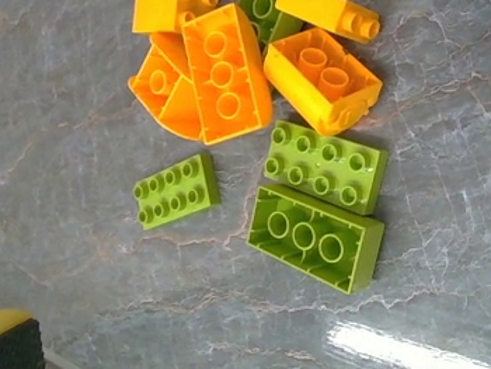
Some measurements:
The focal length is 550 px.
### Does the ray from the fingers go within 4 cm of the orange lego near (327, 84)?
yes

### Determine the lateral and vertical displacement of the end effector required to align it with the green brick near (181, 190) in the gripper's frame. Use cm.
left by 7 cm and down by 11 cm

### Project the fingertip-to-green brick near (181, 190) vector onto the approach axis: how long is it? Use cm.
21 cm

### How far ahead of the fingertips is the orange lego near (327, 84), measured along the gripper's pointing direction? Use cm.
16 cm

